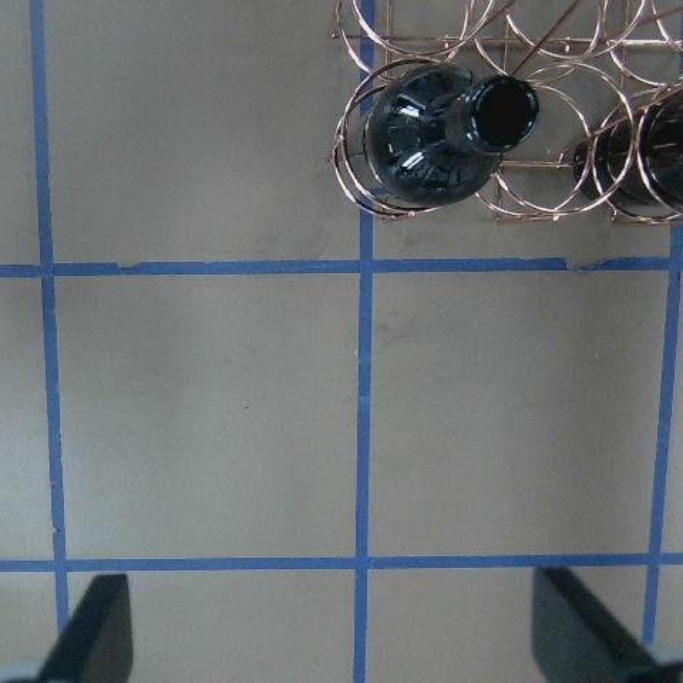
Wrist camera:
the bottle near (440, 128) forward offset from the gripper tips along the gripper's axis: 170 mm.
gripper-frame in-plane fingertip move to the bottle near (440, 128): Right by 65 mm / up by 141 mm.
